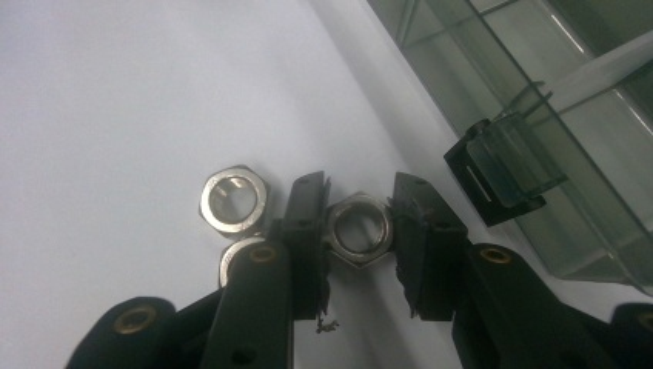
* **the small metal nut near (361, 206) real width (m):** 0.017
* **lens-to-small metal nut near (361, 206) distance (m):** 0.090
